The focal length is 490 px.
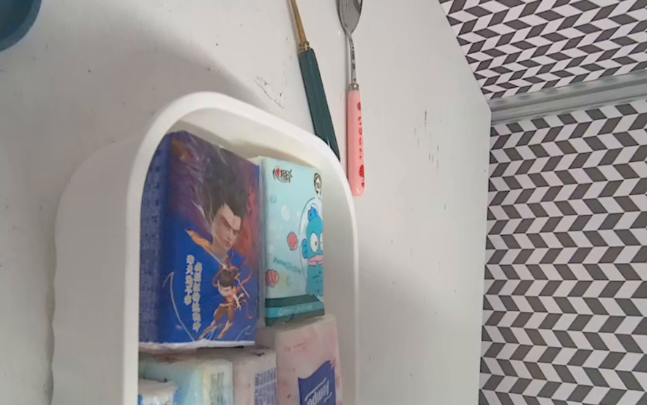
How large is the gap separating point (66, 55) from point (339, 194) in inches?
6.44

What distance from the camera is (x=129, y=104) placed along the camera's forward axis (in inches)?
9.22

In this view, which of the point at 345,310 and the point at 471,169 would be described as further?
the point at 471,169

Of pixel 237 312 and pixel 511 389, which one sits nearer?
pixel 237 312

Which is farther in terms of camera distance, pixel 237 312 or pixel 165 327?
pixel 237 312

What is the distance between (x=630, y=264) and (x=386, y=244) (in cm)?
49.3

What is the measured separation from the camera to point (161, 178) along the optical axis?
191 mm

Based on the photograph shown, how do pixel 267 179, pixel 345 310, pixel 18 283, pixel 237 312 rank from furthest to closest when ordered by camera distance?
pixel 345 310 > pixel 267 179 > pixel 237 312 > pixel 18 283

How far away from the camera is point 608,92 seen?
874 mm

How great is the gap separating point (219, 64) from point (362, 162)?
7.77 inches

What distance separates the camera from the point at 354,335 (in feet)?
1.00

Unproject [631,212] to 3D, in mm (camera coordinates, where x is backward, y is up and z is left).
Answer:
(-835, -18, -443)

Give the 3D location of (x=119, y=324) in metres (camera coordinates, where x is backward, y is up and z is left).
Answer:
(-0.153, -0.038, 0.068)

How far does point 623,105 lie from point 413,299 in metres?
0.52

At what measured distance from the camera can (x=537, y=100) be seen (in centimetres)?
90.7

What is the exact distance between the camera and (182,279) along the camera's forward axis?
0.618 ft

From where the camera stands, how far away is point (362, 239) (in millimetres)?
458

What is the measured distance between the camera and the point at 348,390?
298 millimetres

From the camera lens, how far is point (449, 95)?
721mm

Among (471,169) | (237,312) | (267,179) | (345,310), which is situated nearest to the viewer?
(237,312)

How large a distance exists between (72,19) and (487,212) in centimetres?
80.1

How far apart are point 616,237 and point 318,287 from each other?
2.308 feet

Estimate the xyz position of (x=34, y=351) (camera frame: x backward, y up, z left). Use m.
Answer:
(-0.180, -0.058, 0.118)
